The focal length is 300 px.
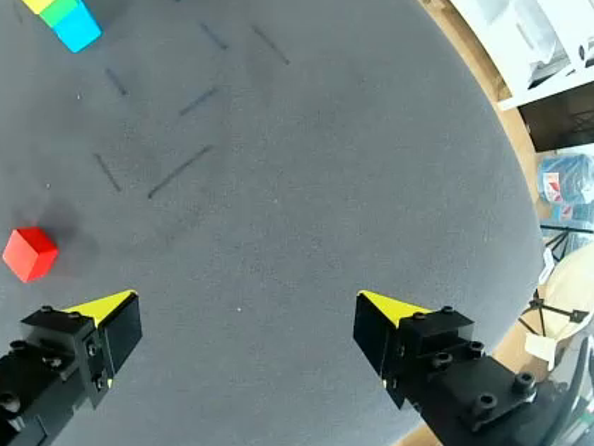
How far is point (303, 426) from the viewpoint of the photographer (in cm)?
23.9

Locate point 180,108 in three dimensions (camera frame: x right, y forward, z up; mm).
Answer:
(-84, 193, 83)

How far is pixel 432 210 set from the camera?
0.806 ft

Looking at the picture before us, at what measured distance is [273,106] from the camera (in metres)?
0.208

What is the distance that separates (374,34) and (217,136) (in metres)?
0.167

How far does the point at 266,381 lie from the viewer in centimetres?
22.6

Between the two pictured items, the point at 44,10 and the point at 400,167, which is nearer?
the point at 44,10

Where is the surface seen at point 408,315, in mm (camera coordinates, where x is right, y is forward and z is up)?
(36, 87, -29)

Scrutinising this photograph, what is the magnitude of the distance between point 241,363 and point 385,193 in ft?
0.583

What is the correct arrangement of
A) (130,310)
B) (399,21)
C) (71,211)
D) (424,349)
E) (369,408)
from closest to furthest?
(424,349)
(130,310)
(71,211)
(399,21)
(369,408)

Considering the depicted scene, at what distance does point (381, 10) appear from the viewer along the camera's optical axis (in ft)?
0.729

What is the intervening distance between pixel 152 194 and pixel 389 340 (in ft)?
0.590

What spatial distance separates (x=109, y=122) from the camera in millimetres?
182

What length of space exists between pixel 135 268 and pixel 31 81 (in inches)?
7.56

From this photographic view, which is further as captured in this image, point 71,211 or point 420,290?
point 420,290

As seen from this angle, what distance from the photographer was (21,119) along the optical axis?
0.527 feet

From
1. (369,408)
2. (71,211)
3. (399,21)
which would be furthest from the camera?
(369,408)

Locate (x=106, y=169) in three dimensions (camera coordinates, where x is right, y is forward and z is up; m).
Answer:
(-0.138, 0.185, 0.037)

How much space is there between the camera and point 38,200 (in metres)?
0.172

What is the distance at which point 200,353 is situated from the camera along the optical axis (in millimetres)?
212

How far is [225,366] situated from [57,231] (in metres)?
0.172

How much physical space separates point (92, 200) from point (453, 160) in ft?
1.006
